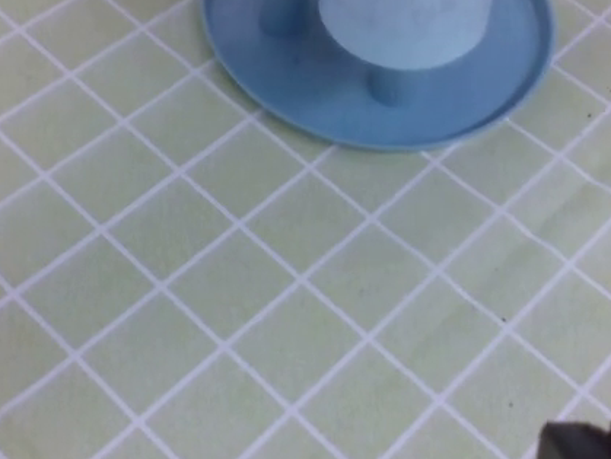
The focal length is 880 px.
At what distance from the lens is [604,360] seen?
0.40m

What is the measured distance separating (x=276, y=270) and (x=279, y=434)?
7.8 centimetres

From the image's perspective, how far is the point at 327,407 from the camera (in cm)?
36.7

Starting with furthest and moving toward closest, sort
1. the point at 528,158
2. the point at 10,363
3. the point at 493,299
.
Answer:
the point at 528,158 > the point at 493,299 > the point at 10,363

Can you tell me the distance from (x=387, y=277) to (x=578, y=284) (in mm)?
89

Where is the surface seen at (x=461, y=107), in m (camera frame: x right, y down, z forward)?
(0.080, -0.063, 0.464)

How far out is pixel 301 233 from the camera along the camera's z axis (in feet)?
1.35

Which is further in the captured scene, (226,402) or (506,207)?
(506,207)

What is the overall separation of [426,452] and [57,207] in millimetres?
198

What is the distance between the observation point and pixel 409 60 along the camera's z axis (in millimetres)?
404

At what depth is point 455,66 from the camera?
0.48 m

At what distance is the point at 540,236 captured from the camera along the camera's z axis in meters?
0.43

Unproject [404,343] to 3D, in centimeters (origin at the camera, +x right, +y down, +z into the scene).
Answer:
(4.3, 5.0, 38.7)

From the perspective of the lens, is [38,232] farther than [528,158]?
No

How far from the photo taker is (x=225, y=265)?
15.71 inches

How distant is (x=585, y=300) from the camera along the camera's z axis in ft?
1.35

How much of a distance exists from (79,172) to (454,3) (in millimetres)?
187

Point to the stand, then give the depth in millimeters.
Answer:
(486, 77), 477 millimeters
